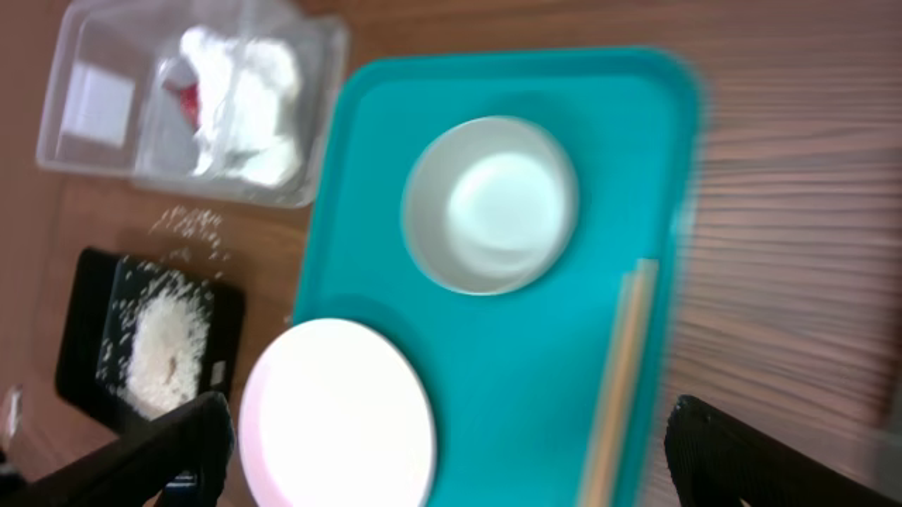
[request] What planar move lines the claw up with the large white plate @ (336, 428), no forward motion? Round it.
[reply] Left: 10 cm and down: 23 cm
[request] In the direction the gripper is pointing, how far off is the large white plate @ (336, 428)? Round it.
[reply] 22 cm
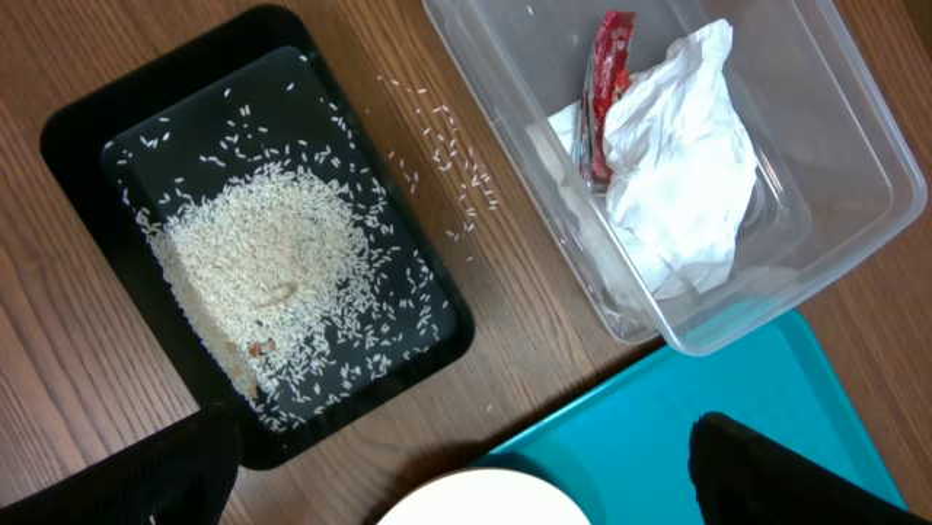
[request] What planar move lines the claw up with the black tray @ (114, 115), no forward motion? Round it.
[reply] Left: 25 cm and up: 2 cm
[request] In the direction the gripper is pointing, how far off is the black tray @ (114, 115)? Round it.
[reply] 27 cm
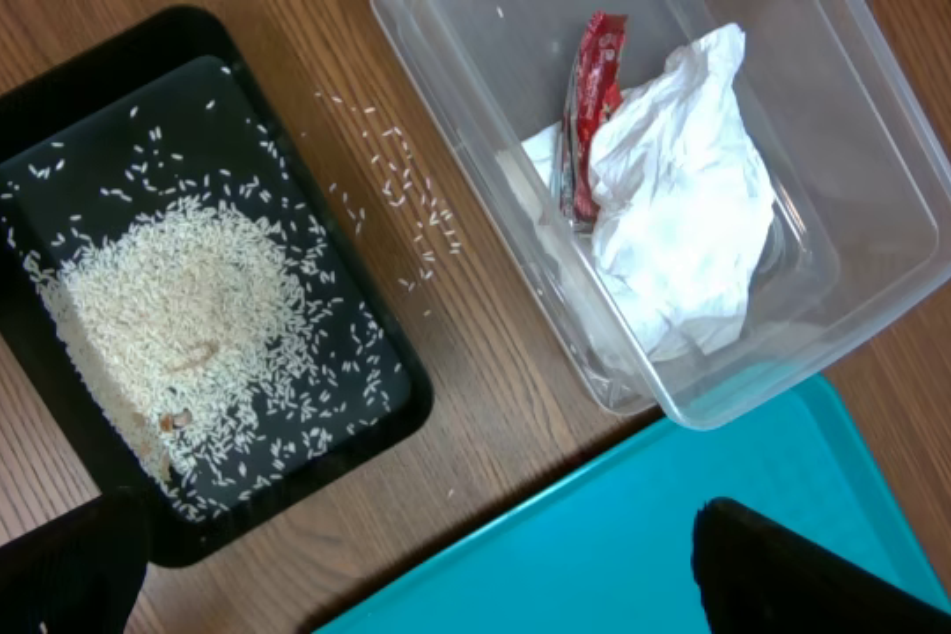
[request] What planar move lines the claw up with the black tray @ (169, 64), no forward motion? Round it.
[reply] Left: 15 cm and up: 6 cm
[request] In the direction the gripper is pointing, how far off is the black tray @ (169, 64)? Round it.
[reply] 30 cm
